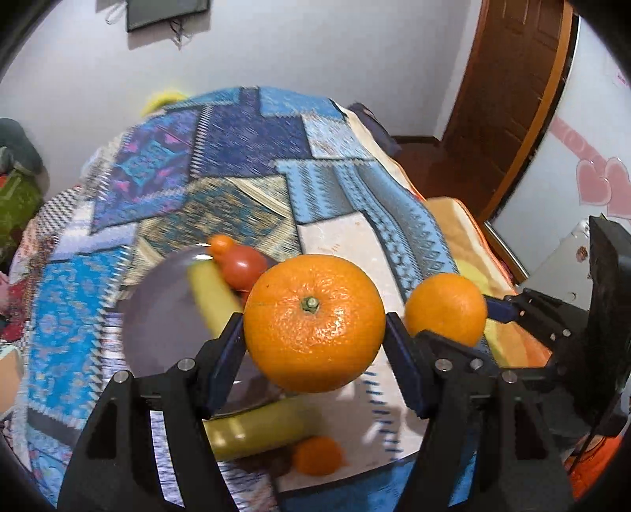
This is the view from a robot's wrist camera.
Q1. Is the orange fruit located at (314, 315) small enough across to fit a 5 cm opening? Answer yes or no.
A1. No

Q2. Identify whichever of the patchwork cloth located at (270, 167) and the orange fruit located at (314, 315) lies farther from the camera. Reply in plain English.
A2. That's the patchwork cloth.

